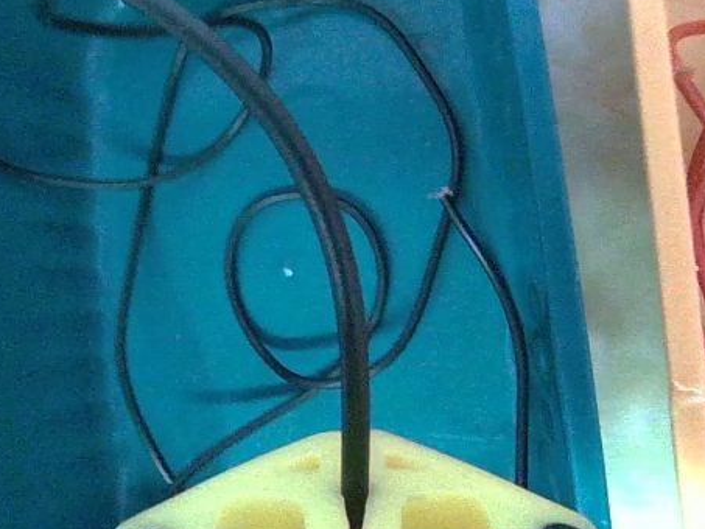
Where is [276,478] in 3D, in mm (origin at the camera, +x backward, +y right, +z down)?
(-77, -10, 27)

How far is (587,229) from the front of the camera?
17.1 centimetres

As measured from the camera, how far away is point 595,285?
0.559 ft

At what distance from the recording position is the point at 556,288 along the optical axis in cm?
11.2

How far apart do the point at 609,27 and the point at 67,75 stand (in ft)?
0.574

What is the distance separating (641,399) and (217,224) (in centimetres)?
13.8

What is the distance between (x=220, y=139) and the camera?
20.0 centimetres

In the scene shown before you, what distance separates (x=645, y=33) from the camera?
0.347 feet

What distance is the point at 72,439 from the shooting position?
195mm

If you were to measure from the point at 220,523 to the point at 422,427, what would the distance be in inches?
4.72

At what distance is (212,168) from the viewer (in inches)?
7.97

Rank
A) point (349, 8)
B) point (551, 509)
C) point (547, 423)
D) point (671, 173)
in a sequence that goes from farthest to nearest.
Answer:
point (349, 8), point (547, 423), point (671, 173), point (551, 509)

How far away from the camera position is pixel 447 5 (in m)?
0.175

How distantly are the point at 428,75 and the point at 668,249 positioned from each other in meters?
0.095

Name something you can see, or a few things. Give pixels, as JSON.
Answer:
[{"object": "black cable", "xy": [290, 145]}]

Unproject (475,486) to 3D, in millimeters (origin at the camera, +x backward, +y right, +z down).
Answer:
(-74, 15, 26)

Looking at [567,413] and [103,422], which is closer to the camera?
[567,413]

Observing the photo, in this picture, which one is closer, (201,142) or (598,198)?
(598,198)
